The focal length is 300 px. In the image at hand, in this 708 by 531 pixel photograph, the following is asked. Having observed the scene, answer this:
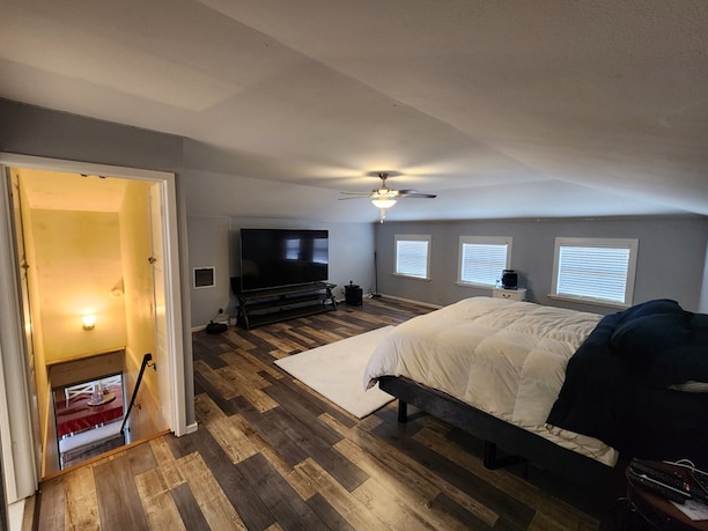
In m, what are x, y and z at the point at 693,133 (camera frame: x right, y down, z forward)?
(1.10, -0.43, 0.97)

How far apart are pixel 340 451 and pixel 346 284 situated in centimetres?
521

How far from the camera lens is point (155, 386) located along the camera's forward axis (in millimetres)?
3292

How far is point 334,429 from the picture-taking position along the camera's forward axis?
8.71 feet

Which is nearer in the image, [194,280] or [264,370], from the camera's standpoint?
[264,370]

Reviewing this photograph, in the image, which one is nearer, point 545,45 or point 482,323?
point 545,45

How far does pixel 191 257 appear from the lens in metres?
5.10

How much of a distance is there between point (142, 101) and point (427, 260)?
6.06 metres

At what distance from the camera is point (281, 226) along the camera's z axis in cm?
618

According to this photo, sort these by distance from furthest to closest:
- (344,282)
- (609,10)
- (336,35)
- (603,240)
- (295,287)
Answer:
(344,282)
(295,287)
(603,240)
(336,35)
(609,10)

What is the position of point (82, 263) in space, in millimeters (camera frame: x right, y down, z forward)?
(-4041, -38, 4560)

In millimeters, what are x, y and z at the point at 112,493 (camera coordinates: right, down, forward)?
(-1606, 1517, 2047)

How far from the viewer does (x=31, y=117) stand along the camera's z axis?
1.81 metres

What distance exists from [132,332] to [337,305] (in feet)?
12.5

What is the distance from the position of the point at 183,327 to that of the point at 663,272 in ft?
19.8

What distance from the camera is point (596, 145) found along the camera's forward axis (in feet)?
4.57

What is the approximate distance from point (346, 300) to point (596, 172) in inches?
222

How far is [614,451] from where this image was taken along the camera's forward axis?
5.52ft

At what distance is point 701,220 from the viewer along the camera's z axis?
13.0 ft

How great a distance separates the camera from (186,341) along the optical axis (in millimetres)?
2554

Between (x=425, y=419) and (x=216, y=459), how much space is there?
5.81ft

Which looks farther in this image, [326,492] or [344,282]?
[344,282]

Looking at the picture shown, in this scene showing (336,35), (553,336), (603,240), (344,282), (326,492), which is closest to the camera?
(336,35)
